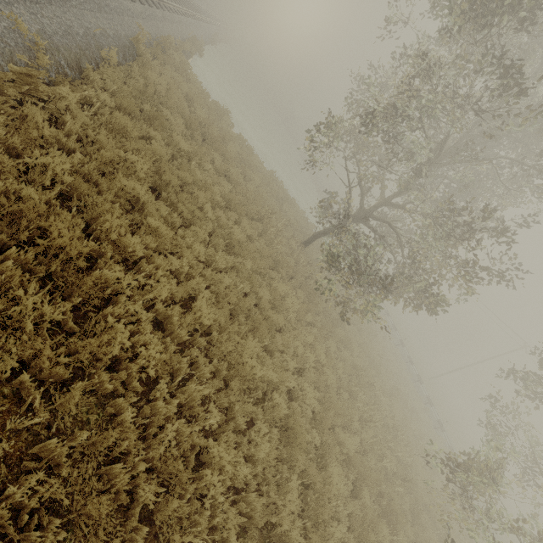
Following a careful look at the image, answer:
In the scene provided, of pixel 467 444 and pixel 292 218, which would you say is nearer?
pixel 292 218

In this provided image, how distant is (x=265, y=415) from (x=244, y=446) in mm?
1137

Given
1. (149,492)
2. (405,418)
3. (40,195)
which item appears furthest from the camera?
(405,418)

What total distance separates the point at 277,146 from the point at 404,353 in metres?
31.0

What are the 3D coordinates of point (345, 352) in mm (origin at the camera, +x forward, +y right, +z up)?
(12281, 3358, -3665)

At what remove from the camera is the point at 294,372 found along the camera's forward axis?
8469 millimetres

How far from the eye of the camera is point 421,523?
9812mm

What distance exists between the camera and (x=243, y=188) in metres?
12.6

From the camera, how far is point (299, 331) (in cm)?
961

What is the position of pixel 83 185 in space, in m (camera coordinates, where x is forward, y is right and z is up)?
(4.72, -3.27, 1.50)

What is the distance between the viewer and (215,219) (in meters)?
8.73

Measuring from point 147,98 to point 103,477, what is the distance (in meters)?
10.3

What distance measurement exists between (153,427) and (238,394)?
219 cm

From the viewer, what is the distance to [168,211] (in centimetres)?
695

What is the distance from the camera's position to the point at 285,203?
17641mm

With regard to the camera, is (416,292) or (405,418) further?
(405,418)

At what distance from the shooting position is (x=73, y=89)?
5844 mm

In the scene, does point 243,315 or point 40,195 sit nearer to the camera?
point 40,195

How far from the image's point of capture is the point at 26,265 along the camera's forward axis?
3.55m

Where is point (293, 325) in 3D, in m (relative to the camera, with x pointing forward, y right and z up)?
(9.56, 0.79, -1.90)

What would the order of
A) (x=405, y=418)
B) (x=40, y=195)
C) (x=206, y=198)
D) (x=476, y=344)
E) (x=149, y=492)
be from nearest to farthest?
(x=149, y=492) < (x=40, y=195) < (x=206, y=198) < (x=405, y=418) < (x=476, y=344)

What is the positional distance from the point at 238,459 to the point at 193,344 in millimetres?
2219

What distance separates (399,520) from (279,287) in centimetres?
776
